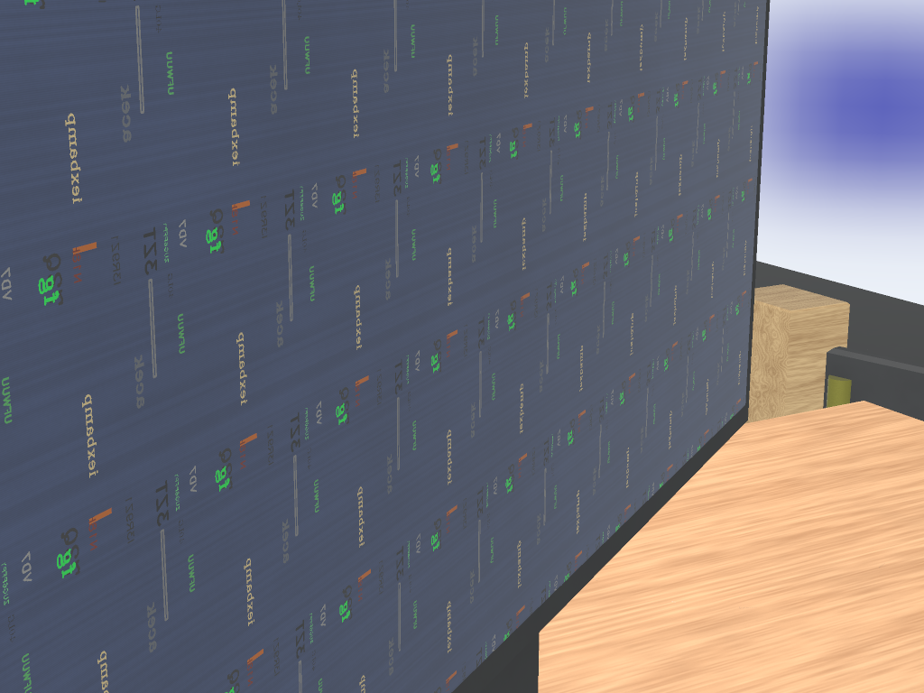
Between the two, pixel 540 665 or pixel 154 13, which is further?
pixel 540 665

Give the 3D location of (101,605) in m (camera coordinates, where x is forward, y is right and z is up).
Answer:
(0.334, -0.076, -0.055)

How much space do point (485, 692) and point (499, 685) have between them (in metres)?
0.013

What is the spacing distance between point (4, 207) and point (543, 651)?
63.0cm

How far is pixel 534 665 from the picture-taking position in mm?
607

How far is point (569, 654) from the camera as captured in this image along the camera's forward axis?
2.867 feet

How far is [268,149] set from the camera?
1.226 feet

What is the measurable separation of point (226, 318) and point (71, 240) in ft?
0.197

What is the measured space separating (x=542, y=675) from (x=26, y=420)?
0.582m

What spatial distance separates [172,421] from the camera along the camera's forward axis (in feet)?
1.149

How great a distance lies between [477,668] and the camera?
530mm

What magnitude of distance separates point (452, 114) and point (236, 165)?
0.378ft

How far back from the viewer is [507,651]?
1.815ft

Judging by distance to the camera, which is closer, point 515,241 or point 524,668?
point 515,241

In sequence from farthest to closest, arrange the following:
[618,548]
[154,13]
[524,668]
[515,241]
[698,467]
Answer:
[698,467] > [618,548] > [524,668] > [515,241] > [154,13]

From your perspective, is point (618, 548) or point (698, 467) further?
point (698, 467)

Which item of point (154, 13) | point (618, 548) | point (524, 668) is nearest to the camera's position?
point (154, 13)

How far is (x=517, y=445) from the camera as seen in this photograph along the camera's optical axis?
0.539 meters

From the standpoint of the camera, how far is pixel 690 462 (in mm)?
741

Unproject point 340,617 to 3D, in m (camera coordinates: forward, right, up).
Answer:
(0.434, -0.033, -0.075)

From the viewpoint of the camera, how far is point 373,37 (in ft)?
1.358

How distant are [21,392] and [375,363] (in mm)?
147

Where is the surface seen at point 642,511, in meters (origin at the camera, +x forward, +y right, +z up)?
(0.679, 0.078, -0.071)
